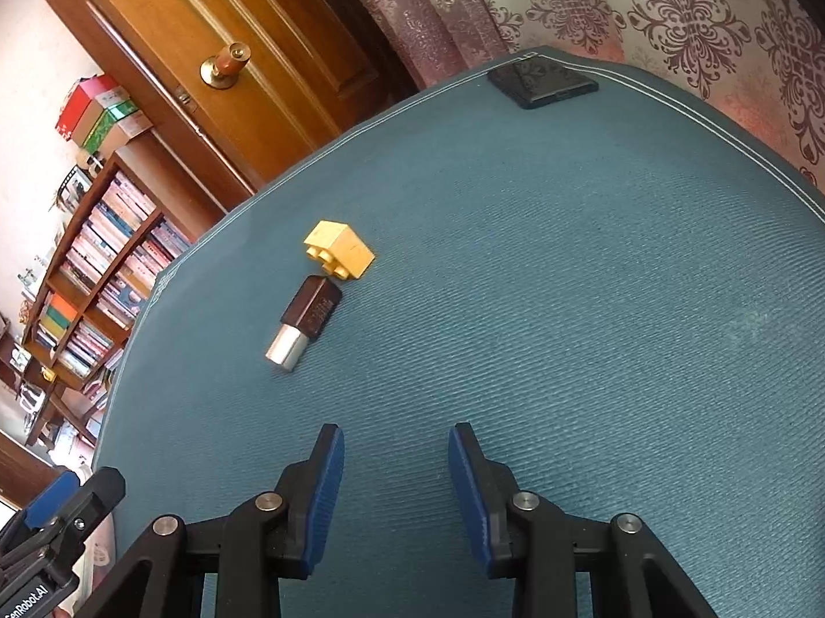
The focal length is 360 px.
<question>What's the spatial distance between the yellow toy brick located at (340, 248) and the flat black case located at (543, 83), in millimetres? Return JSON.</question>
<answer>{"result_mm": 263}</answer>
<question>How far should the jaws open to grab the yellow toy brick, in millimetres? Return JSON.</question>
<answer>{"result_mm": 29}</answer>
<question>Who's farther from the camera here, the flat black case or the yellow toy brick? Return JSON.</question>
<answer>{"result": "flat black case"}</answer>
